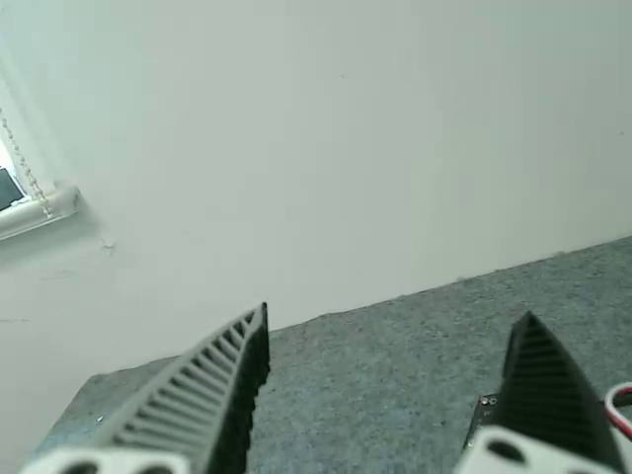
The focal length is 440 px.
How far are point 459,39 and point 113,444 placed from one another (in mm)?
510

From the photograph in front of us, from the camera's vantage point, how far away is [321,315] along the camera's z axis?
1.995ft

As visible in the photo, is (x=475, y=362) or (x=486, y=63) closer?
(x=475, y=362)

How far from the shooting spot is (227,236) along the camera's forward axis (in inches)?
22.79

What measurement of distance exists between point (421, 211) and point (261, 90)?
23.9cm

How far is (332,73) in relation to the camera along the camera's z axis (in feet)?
1.65

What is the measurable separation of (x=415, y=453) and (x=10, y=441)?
2.332 ft

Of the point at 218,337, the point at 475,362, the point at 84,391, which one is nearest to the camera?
the point at 218,337

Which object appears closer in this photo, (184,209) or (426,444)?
(426,444)

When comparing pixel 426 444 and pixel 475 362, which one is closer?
pixel 426 444

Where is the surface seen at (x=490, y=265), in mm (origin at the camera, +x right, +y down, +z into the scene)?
(222, 34, 563)

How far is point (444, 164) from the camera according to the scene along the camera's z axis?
52.5cm

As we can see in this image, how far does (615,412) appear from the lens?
0.33 m

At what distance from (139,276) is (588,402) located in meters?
0.60

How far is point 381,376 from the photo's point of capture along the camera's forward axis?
45.9cm

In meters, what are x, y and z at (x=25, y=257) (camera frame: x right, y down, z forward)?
(-0.396, 0.026, 0.613)

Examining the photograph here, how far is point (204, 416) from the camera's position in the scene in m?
0.08

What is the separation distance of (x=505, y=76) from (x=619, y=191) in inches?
7.62

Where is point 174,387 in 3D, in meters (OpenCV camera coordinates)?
(-0.028, 0.030, 0.090)

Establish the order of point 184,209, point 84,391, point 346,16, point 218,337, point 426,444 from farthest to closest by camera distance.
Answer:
point 84,391
point 184,209
point 346,16
point 426,444
point 218,337

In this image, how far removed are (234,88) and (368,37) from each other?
6.34 inches

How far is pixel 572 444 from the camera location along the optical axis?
0.245 feet

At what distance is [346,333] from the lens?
55.2 cm
